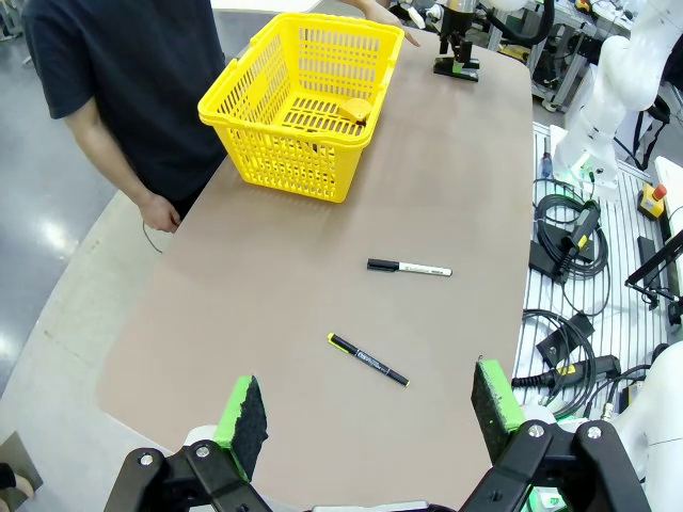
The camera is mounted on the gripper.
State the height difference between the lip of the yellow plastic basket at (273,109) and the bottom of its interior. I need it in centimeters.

18.6 centimeters

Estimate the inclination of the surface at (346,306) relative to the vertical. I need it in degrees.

90°

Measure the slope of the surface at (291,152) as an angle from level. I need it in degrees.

82°

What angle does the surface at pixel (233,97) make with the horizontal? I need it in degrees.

84°

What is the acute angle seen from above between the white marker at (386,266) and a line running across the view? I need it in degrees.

5°

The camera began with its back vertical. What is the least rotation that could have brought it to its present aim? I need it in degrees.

61°

